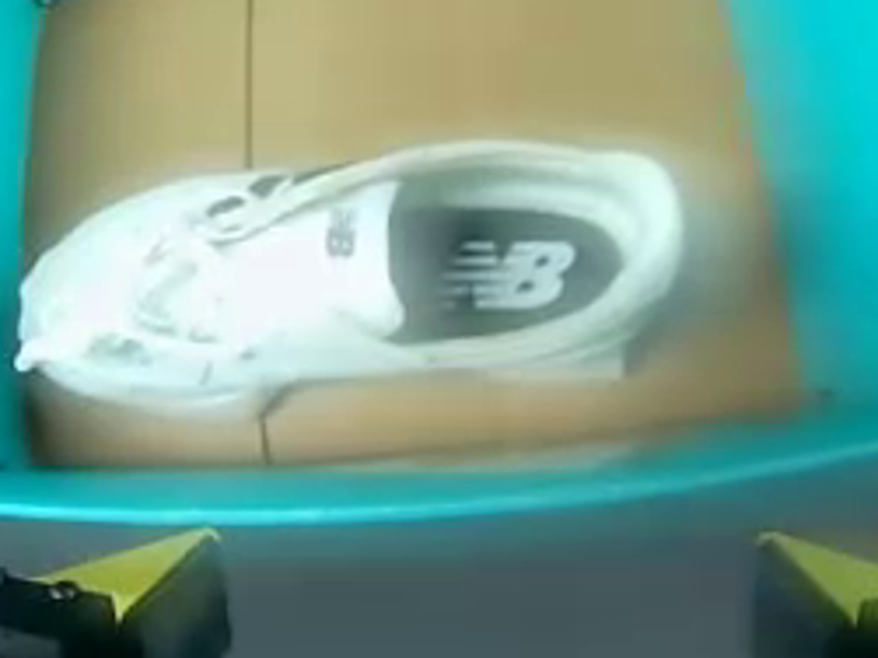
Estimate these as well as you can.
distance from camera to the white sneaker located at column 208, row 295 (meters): 0.250
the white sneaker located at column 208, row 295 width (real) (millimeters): 70
